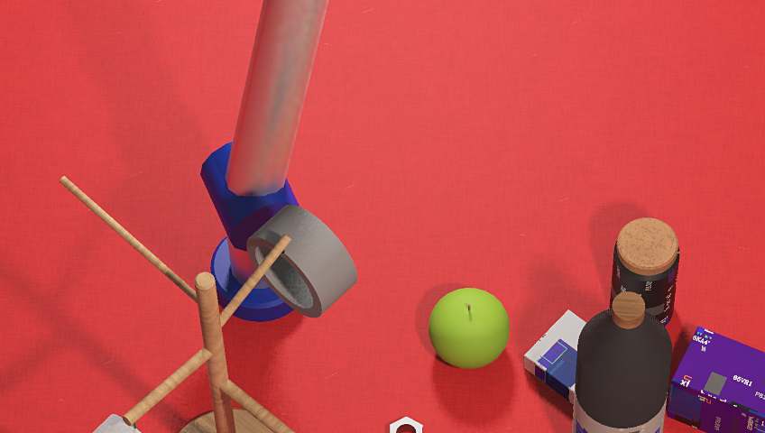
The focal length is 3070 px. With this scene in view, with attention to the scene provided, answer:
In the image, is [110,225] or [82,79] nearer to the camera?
[110,225]

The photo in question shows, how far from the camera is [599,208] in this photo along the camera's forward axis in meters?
3.209

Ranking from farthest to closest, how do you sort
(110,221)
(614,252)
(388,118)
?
(388,118)
(614,252)
(110,221)

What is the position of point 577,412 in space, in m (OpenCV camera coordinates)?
(0.186, 0.187, 2.933)

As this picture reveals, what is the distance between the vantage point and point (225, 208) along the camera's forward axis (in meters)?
2.996

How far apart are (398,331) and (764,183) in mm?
422

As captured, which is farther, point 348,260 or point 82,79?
point 82,79

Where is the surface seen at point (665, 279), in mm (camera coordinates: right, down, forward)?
(280, 62, 3036)

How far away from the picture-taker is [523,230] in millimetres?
3197

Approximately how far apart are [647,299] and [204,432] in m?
0.461

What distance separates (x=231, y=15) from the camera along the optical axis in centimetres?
334.8

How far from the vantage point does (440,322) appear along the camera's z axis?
3067mm

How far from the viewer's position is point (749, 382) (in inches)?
118.48

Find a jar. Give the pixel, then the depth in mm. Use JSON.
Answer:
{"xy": [647, 265], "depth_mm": 3016}

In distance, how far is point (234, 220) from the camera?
117.52 inches

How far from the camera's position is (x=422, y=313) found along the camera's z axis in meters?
3.148

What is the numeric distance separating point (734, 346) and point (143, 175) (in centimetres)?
65.9

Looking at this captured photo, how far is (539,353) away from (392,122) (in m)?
0.333
